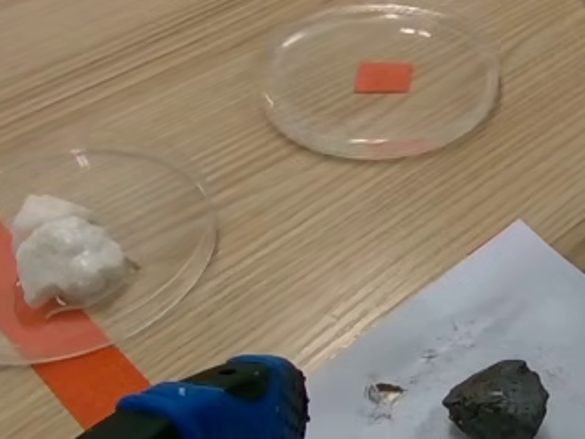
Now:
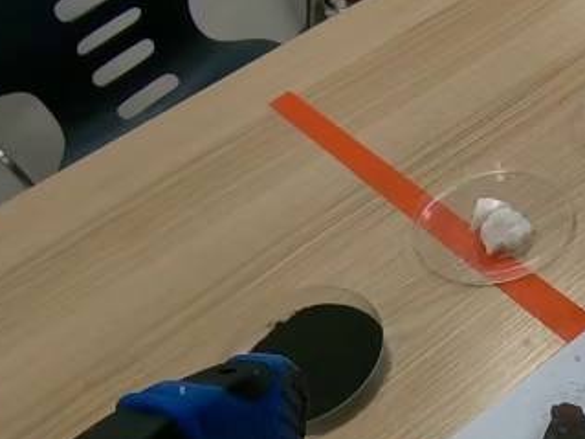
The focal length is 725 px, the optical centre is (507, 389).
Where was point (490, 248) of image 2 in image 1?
[32, 294]
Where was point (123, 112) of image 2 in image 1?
out of view
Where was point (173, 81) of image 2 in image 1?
out of view
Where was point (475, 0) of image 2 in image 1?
out of view
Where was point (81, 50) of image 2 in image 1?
out of view
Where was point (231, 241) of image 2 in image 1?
out of view
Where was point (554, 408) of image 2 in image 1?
out of view
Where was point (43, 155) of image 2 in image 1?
out of view
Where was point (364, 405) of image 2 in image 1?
out of view
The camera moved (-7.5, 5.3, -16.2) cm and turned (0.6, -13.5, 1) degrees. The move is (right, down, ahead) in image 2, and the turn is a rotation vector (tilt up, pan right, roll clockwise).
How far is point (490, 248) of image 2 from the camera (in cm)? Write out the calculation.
In image 1: (32, 294)
Lens distortion: too large to triangulate
Depth ≈ 39.0 cm
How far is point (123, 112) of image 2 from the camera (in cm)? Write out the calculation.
In image 1: out of view, so can't triangulate
Depth ≈ 112.5 cm
